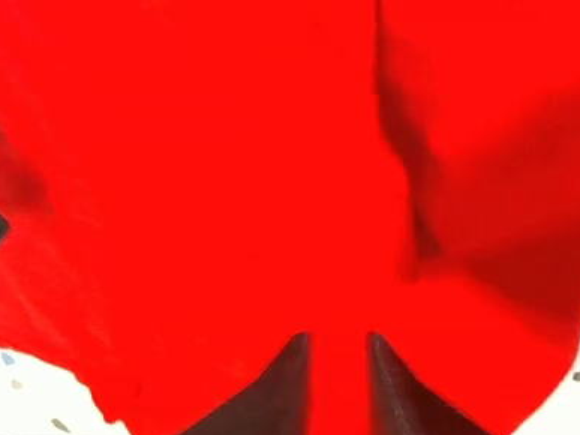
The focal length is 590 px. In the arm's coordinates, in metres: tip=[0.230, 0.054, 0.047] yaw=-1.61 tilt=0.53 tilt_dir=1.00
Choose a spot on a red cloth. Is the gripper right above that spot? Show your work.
Red cloth: at (249, 126)
Spot straight below the gripper: (383, 281)
Error right in the image ≈ -0.042 m
Error up in the image ≈ 0.039 m
Image right, in the arm's axes = (cos(yaw), sin(yaw)) = (cos(-1.61), sin(-1.61)) = (-0.039, -0.999)
Image up, in the arm's axes = (-sin(yaw), cos(yaw)) = (0.999, -0.039)
Move = error right × image right + error up × image up = -0.042 × (-0.039, -0.999) + 0.039 × (0.999, -0.039) = (0.041, 0.040) m
Goal = tip + move = (0.230, 0.054) + (0.041, 0.040) = (0.271, 0.094) m
Distance to move = √(0.041² + 0.040²) = 0.057 m
Lined up (within 0.02 m)? 0.057 ≥ 0.02, so no
